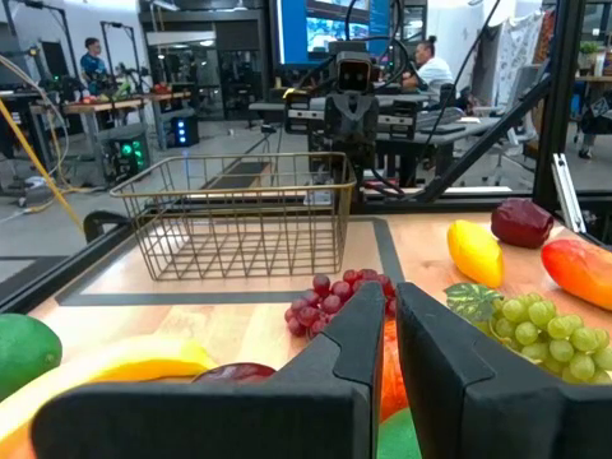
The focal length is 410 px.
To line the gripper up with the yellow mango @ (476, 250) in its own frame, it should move 14.1 cm right and 13.0 cm down.
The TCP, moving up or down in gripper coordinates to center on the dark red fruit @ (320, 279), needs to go 13.1 cm down.
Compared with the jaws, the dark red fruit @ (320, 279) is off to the left.
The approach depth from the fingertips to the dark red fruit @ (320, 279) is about 28.0 cm.
